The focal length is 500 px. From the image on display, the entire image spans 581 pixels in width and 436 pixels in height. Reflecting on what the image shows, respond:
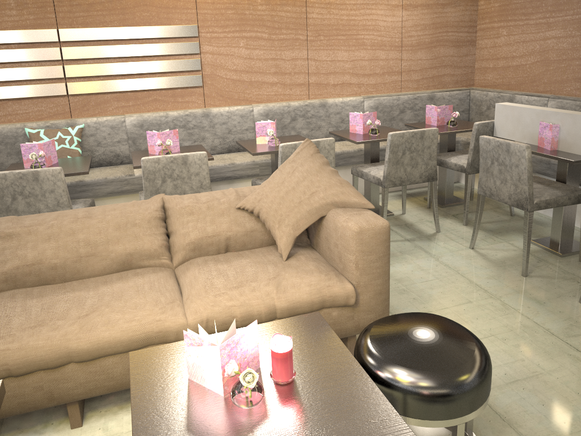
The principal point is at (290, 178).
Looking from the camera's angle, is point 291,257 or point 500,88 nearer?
point 291,257

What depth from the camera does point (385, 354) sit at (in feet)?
4.94

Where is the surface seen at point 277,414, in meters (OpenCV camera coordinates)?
(-0.03, 0.62, 1.31)

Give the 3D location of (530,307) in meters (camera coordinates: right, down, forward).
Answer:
(1.22, 0.66, 2.55)

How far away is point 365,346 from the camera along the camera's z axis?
1571 mm

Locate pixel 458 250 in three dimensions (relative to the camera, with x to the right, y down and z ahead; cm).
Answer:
(110, 47, 328)

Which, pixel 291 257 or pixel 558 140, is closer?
pixel 291 257

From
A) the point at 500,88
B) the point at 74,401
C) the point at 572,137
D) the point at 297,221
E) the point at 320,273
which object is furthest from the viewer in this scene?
the point at 500,88

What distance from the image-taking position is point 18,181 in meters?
2.65

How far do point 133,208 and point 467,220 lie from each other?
2.56 meters

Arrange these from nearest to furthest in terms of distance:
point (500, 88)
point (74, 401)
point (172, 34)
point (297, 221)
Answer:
point (74, 401) < point (297, 221) < point (172, 34) < point (500, 88)

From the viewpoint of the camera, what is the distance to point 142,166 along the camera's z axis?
9.32 feet

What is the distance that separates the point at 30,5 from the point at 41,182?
1.81 m

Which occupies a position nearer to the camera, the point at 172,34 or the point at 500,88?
the point at 172,34

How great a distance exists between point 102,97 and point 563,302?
3.53 m

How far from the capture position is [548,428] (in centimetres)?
177

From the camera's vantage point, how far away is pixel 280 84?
4514mm

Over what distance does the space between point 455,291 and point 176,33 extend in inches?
115

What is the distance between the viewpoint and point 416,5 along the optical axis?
4.76 m

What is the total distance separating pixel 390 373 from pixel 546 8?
3.88 meters

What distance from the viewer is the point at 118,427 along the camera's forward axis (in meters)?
1.86

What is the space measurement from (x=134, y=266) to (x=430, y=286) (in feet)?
5.26

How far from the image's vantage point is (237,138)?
14.2ft
